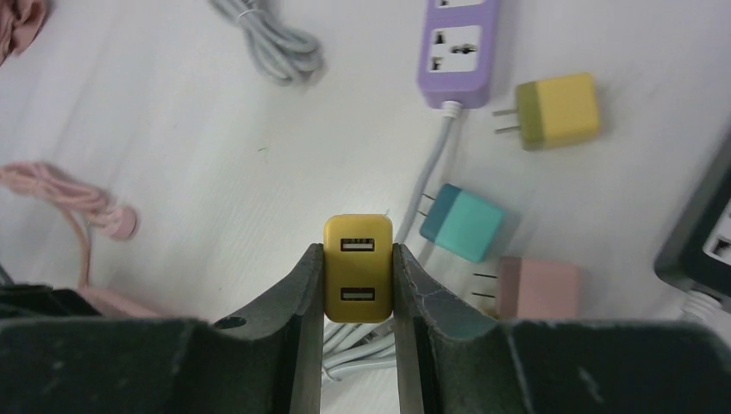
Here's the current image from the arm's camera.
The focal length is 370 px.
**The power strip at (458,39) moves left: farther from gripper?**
No

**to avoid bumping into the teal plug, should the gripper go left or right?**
Left

